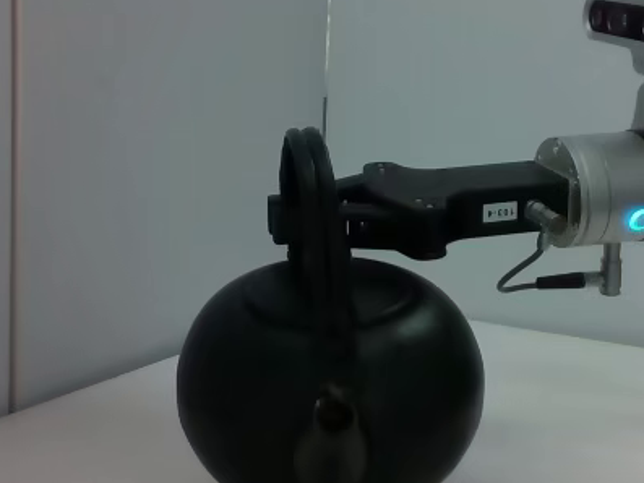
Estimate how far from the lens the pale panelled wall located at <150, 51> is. The camera sees the pale panelled wall located at <150, 51> at a depth of 0.722m.
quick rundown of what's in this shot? A robot arm's black gripper is at the handle of a round black kettle, with a white surface and pale walls behind.
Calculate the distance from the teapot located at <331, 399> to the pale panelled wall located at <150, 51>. The actual distance between the teapot located at <331, 399> and the pale panelled wall located at <150, 51> is close to 0.423m.
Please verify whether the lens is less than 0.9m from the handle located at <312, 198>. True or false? True
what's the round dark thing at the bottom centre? A black kettle or teapot.
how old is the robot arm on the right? Can't tell from the photo.
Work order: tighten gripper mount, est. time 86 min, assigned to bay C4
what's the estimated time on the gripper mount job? It's estimated at 86 min.
